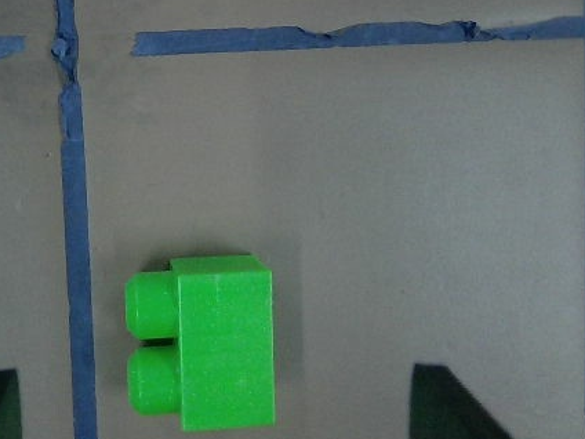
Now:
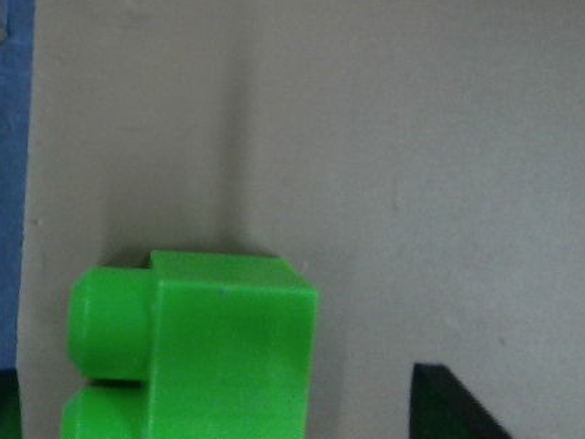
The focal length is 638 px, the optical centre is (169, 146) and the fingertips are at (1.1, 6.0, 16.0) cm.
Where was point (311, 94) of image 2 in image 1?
[259, 150]
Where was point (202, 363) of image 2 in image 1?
[208, 322]
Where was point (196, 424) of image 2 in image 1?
[208, 359]
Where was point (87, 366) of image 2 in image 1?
[141, 333]
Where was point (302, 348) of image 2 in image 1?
[267, 306]
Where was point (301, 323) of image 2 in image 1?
[265, 291]
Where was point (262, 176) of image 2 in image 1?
[235, 204]
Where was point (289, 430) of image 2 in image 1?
[264, 355]
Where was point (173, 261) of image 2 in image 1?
[184, 264]
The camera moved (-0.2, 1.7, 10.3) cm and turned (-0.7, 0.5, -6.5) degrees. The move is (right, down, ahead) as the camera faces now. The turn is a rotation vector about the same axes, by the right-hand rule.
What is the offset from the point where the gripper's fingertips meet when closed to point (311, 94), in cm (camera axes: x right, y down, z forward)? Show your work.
Same point in image 1: (259, 150)
Lens distortion: small
Corrected for the turn = (259, 150) rotated by (0.7, -0.5, 6.5) degrees = (253, 152)
Disparity in x = 253 - 311 = -58 px
Pixels from centre = 253 - 169 = 84 px
Depth = (focal length × move right - pixels from centre × move ahead) / disparity = (638 × (-0.2) - 84 × 10.3) / (-58) = (-127.6 - 865.2) / (-58) = -992.8 / (-58) = 17.1 cm
Right of the camera = (x - centre x) × depth / focal length = (311 - 169) × 17.1 / 638 = 3.8 cm
Down from the camera = (y - centre y) × depth / focal length = (94 - 146) × 17.1 / 638 = -1.4 cm
From the fingertips = (right, down, depth) - fingertips = (3.8, -1.4, 17.1) - (1.1, 6.0, 16.0) = (2.7, -7.4, 1.1) cm
Between the fingers? no
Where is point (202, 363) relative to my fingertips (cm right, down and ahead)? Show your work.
Same point in image 1: (208, 322)
Lens distortion: small
Corrected for the turn = (208, 322) rotated by (0.7, -0.5, 6.5) degrees = (183, 317)
Disparity in y = 317 - 363 = -46 px
Pixels from centre = 317 - 146 = 171 px
Depth = (focal length × move down - pixels from centre × move ahead) / disparity = (638 × 1.7 - 171 × 10.3) / (-46) = (1084.6 - 1761.3) / (-46) = -676.7 / (-46) = 14.7 cm
Right of the camera = (x - centre x) × depth / focal length = (202 - 169) × 14.7 / 638 = 0.8 cm
Down from the camera = (y - centre y) × depth / focal length = (363 - 146) × 14.7 / 638 = 5.0 cm
From the fingertips = (right, down, depth) - fingertips = (0.8, 5.0, 14.7) - (1.1, 6.0, 16.0) = (-0.3, -1.0, -1.3) cm
Between the fingers? maybe
